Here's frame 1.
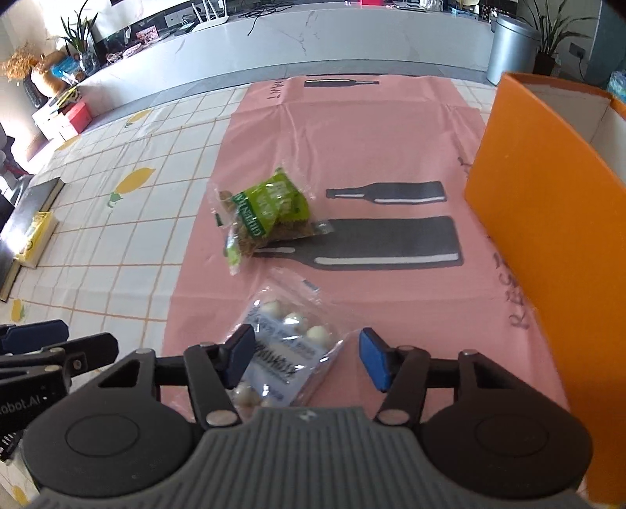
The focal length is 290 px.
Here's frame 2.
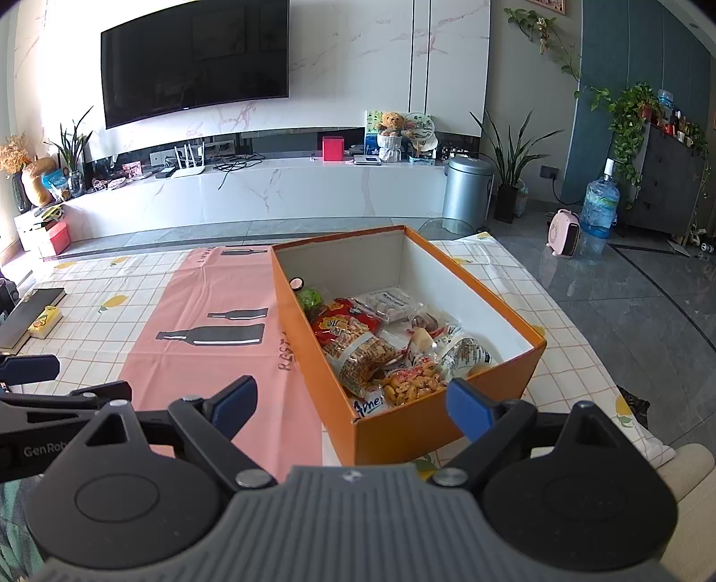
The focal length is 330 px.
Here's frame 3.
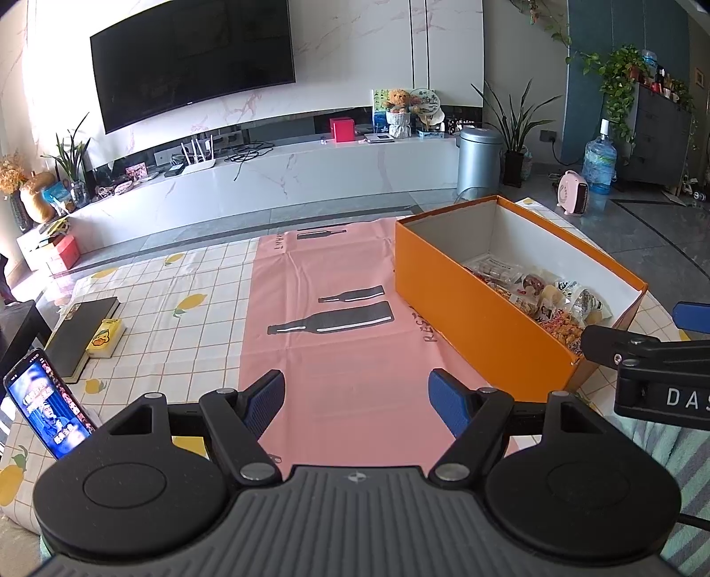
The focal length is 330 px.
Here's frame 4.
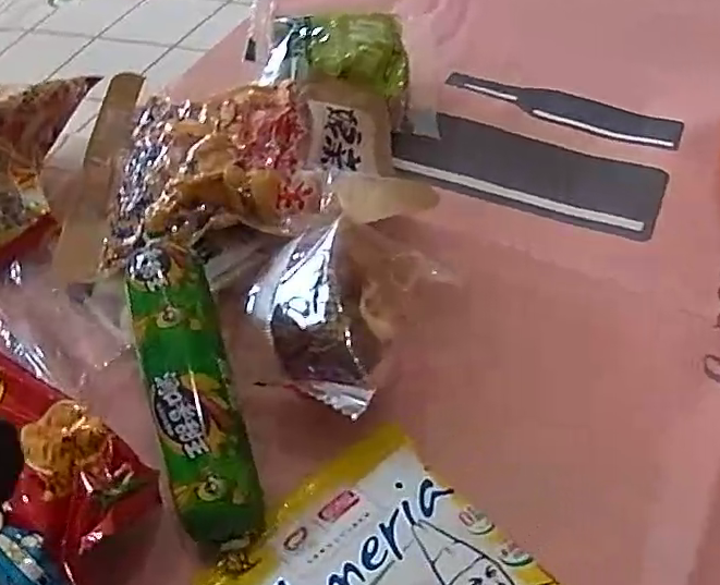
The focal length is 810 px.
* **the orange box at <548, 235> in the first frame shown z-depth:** 13 cm
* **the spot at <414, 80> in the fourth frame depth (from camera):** 34 cm
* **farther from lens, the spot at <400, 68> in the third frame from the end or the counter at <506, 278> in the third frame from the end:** the spot at <400, 68> in the third frame from the end
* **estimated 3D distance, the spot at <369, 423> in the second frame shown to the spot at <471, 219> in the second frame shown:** 167 cm
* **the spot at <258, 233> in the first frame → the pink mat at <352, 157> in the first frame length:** 12 cm
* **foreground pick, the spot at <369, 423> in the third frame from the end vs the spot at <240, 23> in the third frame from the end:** the spot at <369, 423> in the third frame from the end
